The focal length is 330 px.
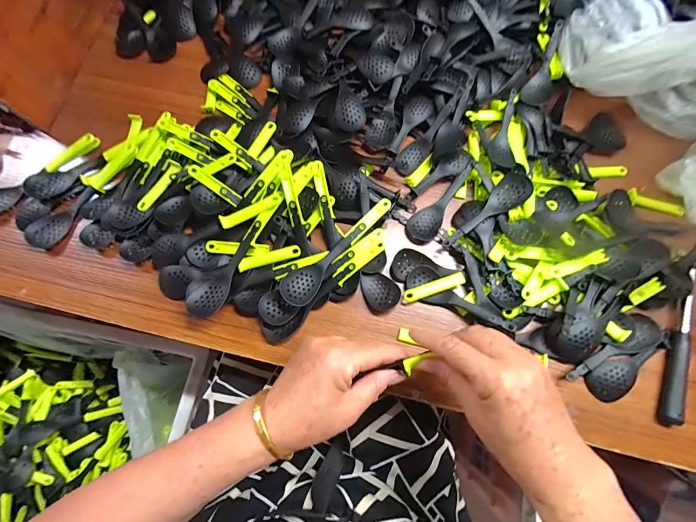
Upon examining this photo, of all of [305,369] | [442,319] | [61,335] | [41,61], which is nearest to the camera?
[305,369]

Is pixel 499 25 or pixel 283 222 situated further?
pixel 499 25

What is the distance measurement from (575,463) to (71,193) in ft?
2.04

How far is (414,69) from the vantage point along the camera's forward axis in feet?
1.50

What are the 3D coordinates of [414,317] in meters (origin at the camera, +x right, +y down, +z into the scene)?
(0.082, 0.070, 0.405)

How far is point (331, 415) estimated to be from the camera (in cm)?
27.3

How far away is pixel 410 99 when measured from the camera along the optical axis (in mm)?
464

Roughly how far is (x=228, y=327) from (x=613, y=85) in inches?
22.35

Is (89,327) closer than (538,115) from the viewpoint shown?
No

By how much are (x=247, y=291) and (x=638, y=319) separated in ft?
1.54

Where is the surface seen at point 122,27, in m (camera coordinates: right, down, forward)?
(-0.350, -0.363, 0.514)

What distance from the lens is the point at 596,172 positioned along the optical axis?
463 mm

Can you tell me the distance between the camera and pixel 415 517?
0.39m

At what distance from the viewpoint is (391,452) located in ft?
1.40

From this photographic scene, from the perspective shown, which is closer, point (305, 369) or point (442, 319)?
point (305, 369)

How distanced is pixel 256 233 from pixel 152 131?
8.86 inches

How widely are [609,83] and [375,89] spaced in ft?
0.97

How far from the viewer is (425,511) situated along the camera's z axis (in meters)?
0.40

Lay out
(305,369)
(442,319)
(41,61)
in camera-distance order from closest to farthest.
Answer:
(305,369), (442,319), (41,61)

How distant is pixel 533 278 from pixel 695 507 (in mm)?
956

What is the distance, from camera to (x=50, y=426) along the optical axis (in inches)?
25.93

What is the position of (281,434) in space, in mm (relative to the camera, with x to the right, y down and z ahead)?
(-53, 139, 265)

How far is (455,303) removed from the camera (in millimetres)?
394
